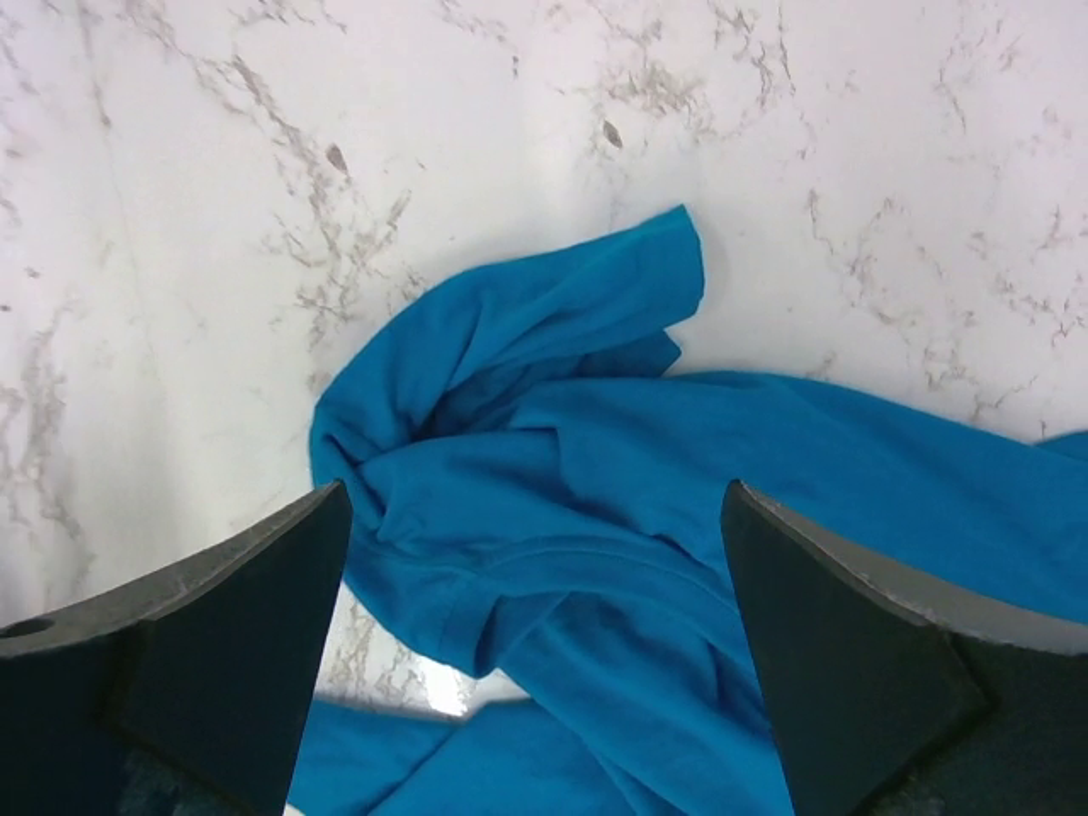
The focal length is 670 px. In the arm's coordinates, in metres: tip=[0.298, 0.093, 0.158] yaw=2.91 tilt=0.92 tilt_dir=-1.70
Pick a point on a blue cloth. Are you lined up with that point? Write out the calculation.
Blue cloth: pixel (538, 480)
Where the gripper would land if lowered straight down: (574, 474)
Offset right in the image: about -0.015 m
Offset up in the image: about -0.002 m
Image right, in the arm's axes = (cos(yaw), sin(yaw)) = (cos(2.91), sin(2.91)) = (-0.973, 0.230)
Image up, in the arm's axes = (-sin(yaw), cos(yaw)) = (-0.230, -0.973)
Move = offset right * image right + offset up * image up = -0.015 * (-0.973, 0.230) + (-0.002) * (-0.230, -0.973) = (0.015, -0.002) m
Goal = tip + move = (0.298, 0.093) + (0.015, -0.002) = (0.313, 0.091) m
Length of the move = sqrt(0.015^2 + (-0.002)^2) = 0.015 m
Lined up (within 0.02 m)? 0.015 < 0.02, so yes
